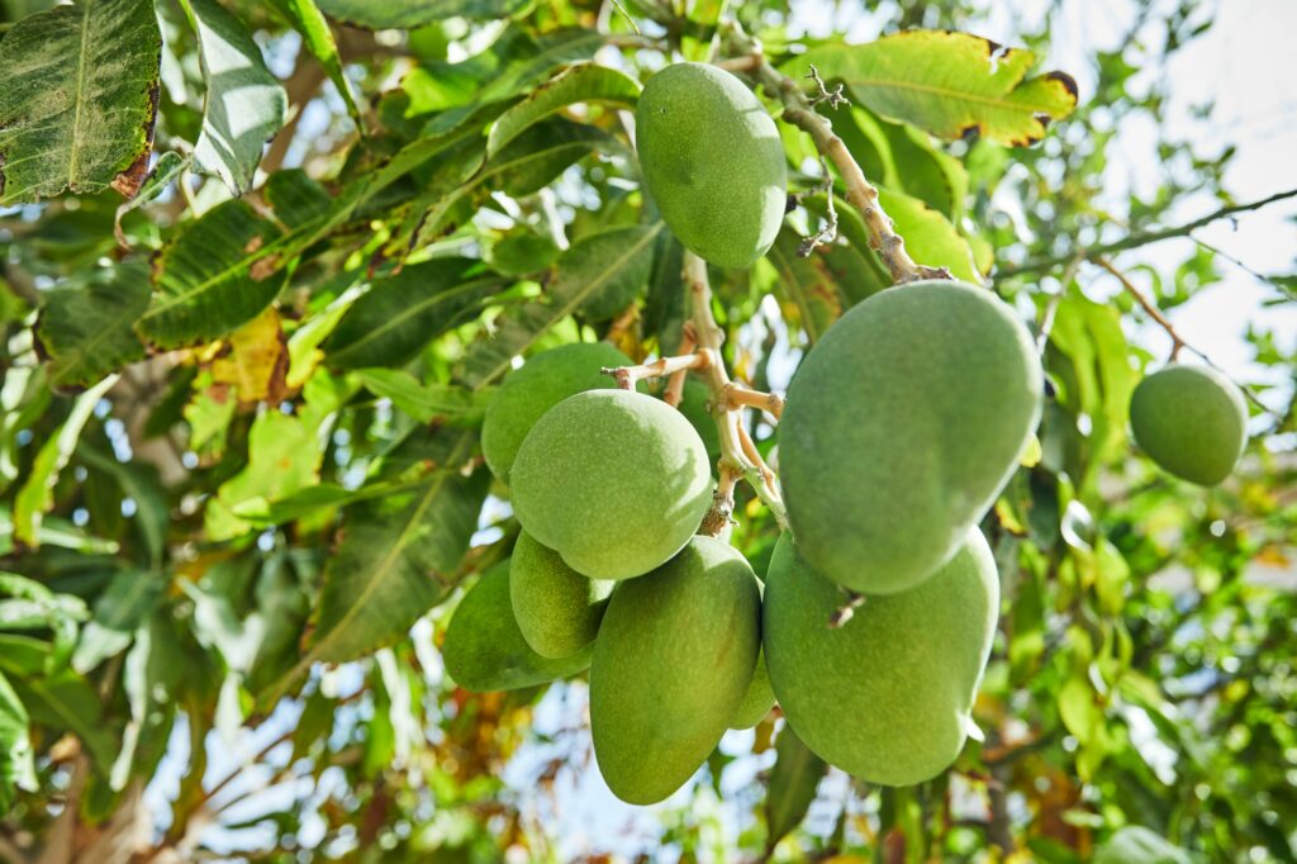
Which is at a greater distance from the camera, the green mango at (906, 432) or the small mango at (673, 668)?
Answer:
That's the small mango.
What is the distance between the camera and the surface at (538, 584)?
Answer:
Maybe 518 millimeters.
What's the depth to the surface at (695, 699)?
Answer:
That's 488 millimeters.
